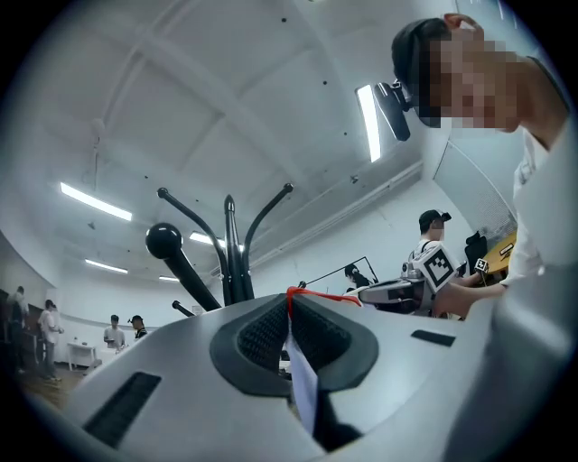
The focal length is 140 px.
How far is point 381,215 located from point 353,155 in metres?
1.525

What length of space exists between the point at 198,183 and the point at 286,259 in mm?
2814

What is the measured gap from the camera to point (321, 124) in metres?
2.077

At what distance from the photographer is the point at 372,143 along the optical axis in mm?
1570

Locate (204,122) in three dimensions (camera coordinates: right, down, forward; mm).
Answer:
(-1208, -1575, 1518)

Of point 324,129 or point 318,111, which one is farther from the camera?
point 324,129

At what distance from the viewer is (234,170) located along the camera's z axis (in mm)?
2332

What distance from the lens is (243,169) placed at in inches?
93.51

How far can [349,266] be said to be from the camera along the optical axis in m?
2.019

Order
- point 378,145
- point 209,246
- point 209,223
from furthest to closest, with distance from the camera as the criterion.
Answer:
1. point 209,246
2. point 209,223
3. point 378,145

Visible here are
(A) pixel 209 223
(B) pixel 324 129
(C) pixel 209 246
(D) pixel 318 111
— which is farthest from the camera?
(C) pixel 209 246

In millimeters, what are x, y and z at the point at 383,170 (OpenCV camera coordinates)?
(2271, -1374, 2685)

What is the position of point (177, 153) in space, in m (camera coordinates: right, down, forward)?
(-1.756, -1.213, 1.679)

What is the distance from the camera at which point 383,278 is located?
2.309 meters

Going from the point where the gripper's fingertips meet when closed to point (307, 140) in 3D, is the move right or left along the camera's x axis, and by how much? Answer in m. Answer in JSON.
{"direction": "right", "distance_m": 0.378}

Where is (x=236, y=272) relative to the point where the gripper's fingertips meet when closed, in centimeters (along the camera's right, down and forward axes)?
(-9.9, 2.4, 12.0)

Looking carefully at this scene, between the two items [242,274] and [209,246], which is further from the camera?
[209,246]

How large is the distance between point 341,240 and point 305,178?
1678 millimetres

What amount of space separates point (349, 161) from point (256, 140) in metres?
2.176

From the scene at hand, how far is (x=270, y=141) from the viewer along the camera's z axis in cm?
211.8

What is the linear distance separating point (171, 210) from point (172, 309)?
372.6 cm

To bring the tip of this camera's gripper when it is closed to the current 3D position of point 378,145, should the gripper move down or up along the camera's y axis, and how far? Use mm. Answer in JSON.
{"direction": "up", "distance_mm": 1288}

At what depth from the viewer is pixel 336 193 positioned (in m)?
3.253

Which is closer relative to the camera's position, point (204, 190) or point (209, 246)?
point (204, 190)

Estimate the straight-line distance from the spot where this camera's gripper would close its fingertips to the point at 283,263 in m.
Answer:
3.769

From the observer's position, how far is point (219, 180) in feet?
7.782

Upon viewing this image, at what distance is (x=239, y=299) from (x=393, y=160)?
392.0 centimetres
